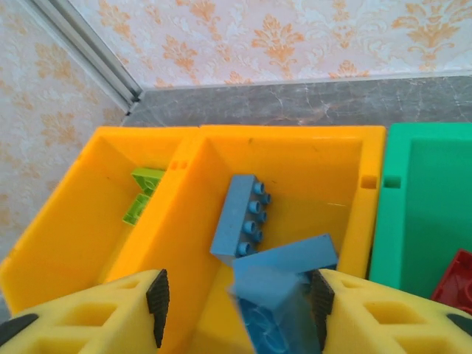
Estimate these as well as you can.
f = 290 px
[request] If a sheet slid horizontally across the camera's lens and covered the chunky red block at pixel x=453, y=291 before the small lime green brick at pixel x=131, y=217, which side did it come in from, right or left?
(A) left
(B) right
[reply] (B) right
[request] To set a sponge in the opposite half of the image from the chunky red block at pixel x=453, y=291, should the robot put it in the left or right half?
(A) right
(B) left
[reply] (B) left
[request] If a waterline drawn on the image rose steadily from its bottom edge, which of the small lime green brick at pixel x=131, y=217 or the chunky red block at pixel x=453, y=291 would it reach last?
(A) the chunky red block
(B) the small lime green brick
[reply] (B) the small lime green brick
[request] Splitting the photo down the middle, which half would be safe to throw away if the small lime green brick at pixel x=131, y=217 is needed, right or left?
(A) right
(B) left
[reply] (A) right
